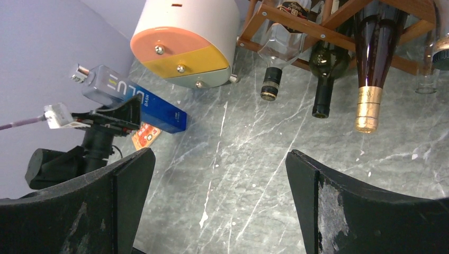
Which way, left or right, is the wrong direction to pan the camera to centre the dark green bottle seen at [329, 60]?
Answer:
Left
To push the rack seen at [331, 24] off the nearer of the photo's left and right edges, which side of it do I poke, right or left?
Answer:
Left
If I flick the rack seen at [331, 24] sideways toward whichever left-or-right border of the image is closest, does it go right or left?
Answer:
Right
